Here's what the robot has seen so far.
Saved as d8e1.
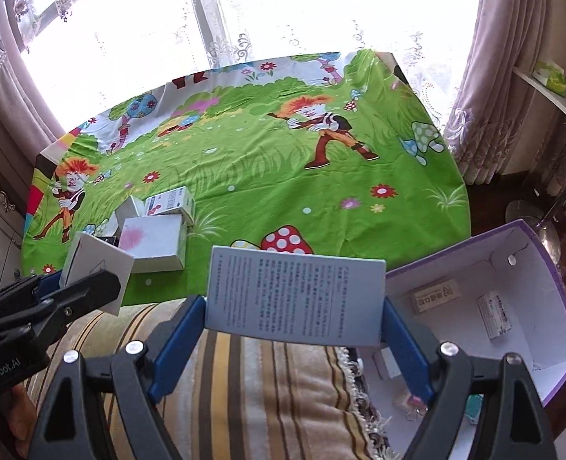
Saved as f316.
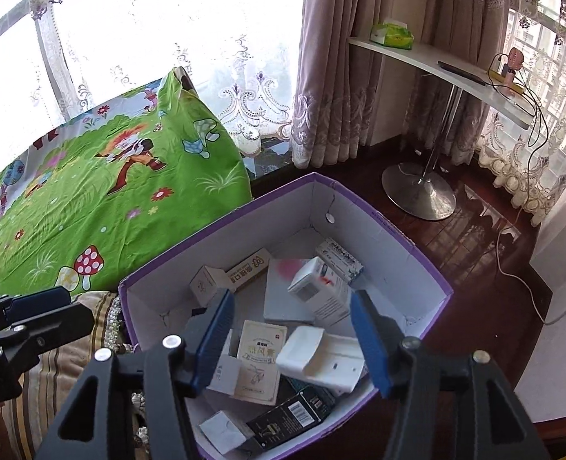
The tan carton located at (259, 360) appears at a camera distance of 9.9 inches.
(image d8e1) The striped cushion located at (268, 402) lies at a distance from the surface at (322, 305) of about 3.1 inches.
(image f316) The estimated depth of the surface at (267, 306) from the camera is 12.1 inches.
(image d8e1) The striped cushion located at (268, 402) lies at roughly 5.0 inches from the camera.
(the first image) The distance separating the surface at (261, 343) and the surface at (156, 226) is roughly 8.3 inches.
